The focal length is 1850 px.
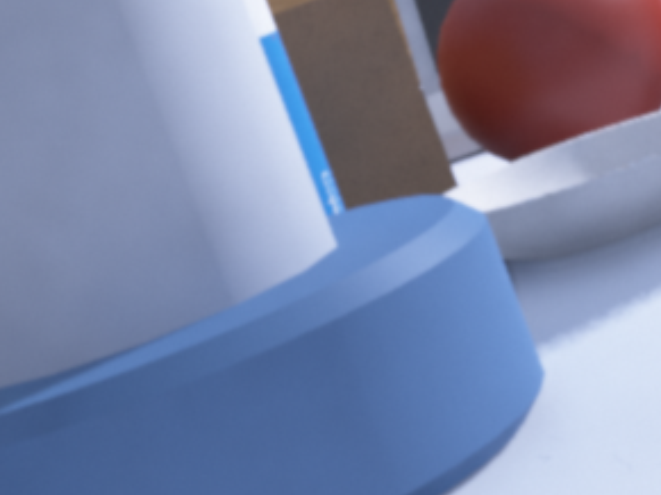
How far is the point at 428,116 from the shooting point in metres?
0.49

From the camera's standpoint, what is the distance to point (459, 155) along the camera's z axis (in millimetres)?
695

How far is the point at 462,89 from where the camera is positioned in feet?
1.81

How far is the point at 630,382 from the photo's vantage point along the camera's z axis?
0.986 feet

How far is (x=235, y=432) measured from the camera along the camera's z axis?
25.8cm

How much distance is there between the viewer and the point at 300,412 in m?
0.26

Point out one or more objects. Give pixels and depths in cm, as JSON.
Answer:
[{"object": "bowl", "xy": [614, 194], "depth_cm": 40.3}]
